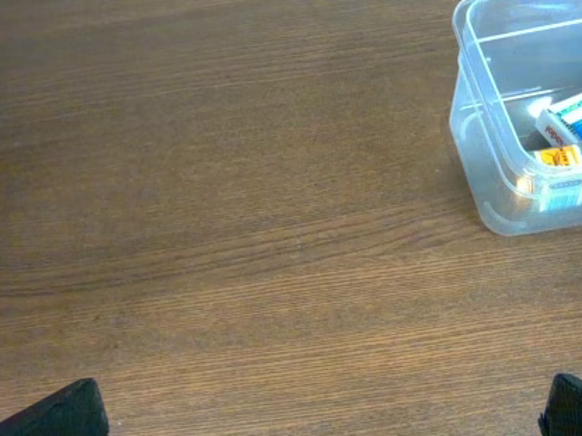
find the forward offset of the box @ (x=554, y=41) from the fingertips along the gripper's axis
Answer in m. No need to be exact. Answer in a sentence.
In the gripper's forward direction, the gap from the tips to the box @ (x=554, y=41) measures 0.27 metres.
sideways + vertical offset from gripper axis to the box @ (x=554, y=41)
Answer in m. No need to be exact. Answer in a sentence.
In the gripper frame, pointing the fingers straight at the box @ (x=554, y=41) calls for a shift of 0.16 metres right and 0.06 metres up.
